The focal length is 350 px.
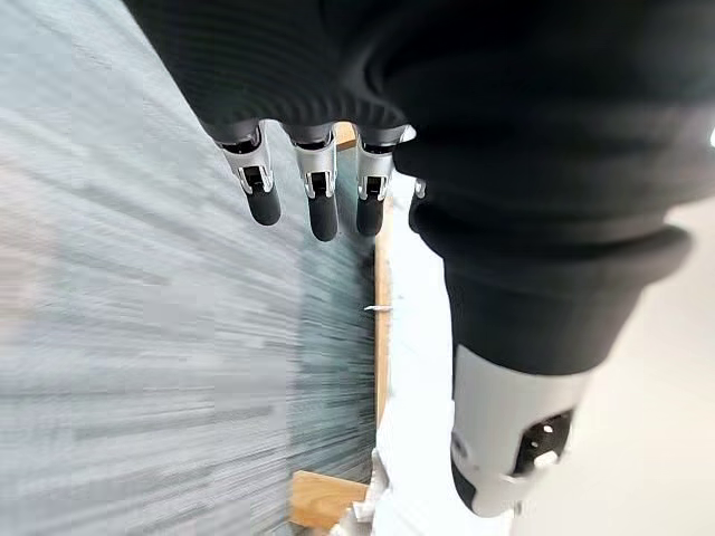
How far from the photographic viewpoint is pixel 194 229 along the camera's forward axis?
702 millimetres

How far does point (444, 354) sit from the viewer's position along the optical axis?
806 mm

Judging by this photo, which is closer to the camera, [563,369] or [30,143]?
[563,369]

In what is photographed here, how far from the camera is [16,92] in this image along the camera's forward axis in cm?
47.4

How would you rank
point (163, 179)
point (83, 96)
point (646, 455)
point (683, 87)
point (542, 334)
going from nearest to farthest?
point (683, 87), point (542, 334), point (83, 96), point (163, 179), point (646, 455)

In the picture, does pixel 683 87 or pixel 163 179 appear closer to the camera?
pixel 683 87

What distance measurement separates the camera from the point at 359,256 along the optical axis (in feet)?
4.083

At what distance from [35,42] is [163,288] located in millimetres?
399

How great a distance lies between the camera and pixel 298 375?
0.947m

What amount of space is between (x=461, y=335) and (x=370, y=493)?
857mm

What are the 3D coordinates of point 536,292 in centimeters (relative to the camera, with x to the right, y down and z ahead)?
(3.0, 0.1, 6.1)

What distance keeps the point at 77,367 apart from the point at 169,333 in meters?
0.146

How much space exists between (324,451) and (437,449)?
0.394m

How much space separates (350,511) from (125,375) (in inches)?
22.46

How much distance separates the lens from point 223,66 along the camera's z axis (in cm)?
7.4

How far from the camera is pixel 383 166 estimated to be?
0.495 feet

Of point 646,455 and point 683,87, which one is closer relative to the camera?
point 683,87

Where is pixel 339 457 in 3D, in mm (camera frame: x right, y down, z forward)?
(-82, 527, 1090)

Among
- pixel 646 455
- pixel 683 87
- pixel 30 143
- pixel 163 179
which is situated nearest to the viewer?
pixel 683 87

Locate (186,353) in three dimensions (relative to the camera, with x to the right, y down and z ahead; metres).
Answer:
(-0.345, 0.126, 0.674)

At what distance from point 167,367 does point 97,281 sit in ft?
0.622

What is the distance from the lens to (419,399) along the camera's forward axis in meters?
0.811

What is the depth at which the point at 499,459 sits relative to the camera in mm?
82
